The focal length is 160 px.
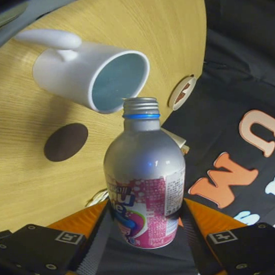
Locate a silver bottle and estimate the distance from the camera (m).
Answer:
(144,168), 0.106 m

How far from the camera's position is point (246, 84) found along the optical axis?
0.742m

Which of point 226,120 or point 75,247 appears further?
point 226,120

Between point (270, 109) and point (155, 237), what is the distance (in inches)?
39.28

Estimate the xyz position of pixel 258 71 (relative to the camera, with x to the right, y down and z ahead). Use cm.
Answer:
(71.5, -45.8, 67.6)

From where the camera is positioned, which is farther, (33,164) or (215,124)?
(215,124)

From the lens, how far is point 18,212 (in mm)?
217

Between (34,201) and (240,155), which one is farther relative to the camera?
(240,155)

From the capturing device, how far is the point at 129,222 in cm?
12.0

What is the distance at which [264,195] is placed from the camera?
2.223ft

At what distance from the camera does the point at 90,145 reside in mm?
342

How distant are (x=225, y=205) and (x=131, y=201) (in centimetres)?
88.3

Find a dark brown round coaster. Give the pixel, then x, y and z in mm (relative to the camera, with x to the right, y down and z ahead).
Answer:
(65,142), at (-127, 9, 266)

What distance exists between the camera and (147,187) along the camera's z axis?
10.7cm

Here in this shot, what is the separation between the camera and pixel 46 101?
0.182m

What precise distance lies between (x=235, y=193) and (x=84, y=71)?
3.079ft

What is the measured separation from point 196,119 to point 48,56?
76.9 cm

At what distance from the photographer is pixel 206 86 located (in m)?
0.789

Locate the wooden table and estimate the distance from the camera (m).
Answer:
(18, 177), 0.196 m

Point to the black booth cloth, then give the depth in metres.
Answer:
(269, 82), 0.688 metres

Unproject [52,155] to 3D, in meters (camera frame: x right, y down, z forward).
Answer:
(-0.147, 0.034, 0.250)

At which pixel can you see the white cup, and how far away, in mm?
[90,75], 117 mm
